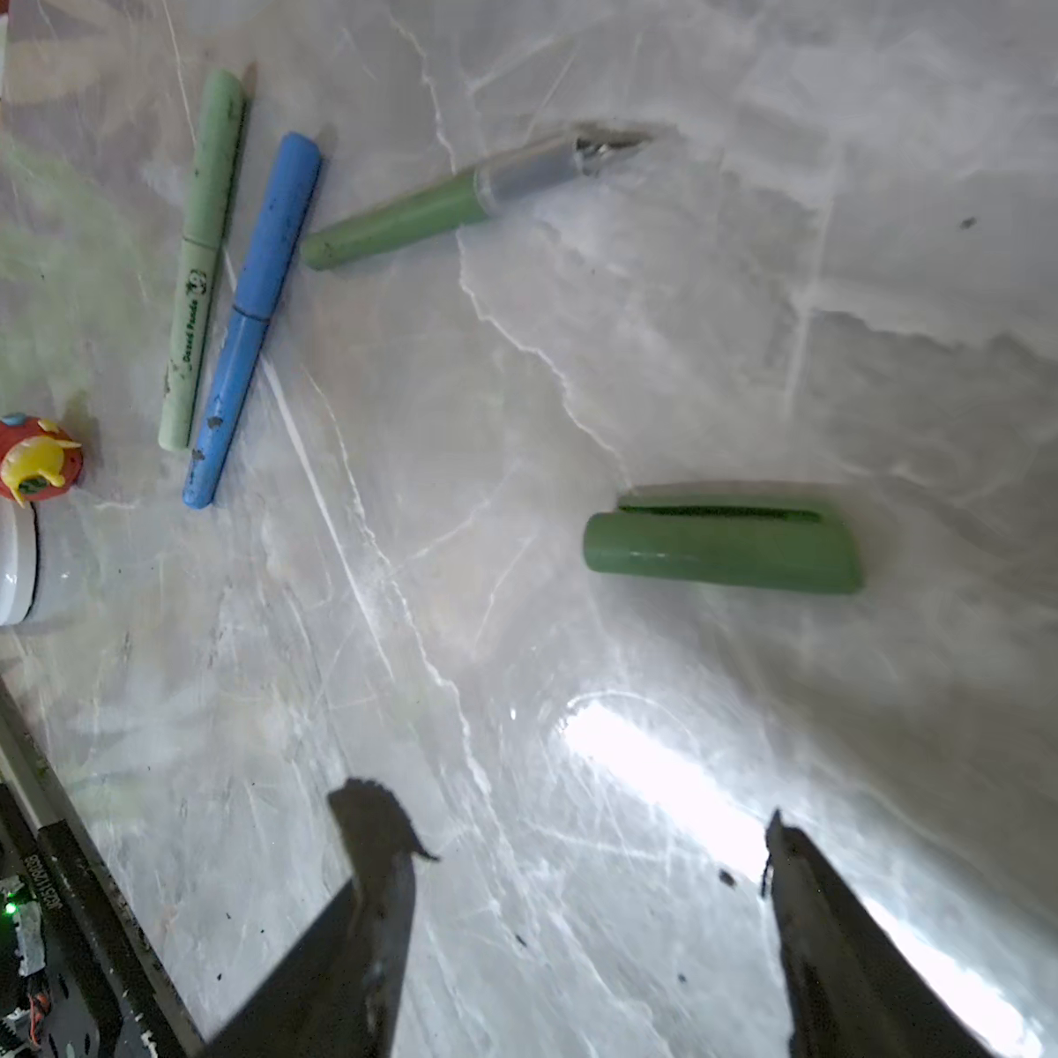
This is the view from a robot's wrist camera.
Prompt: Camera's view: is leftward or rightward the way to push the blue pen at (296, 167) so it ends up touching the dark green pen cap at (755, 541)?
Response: Rightward

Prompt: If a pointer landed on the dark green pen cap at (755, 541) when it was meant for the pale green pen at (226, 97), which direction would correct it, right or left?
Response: Left

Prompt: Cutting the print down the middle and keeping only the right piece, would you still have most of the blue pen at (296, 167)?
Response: No

